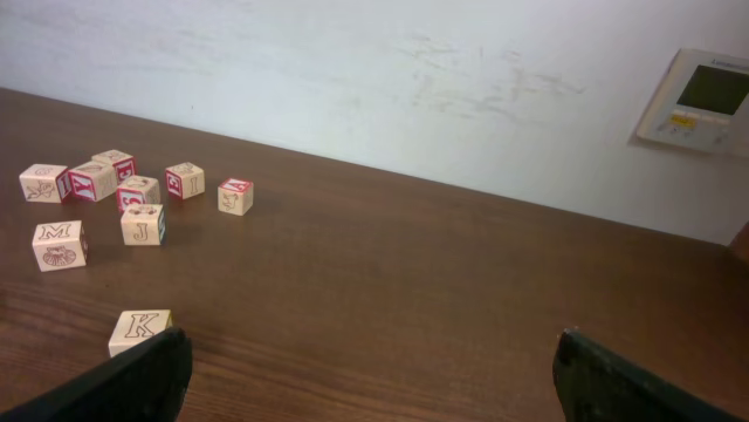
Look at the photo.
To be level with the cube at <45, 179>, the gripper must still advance 28.5 cm.
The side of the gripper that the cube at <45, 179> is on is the left.
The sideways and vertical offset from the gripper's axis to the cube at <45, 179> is 33.3 cm left and 6.0 cm down.
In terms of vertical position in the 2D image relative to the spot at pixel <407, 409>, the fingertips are further up.
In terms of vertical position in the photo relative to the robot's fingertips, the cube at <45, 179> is further up.
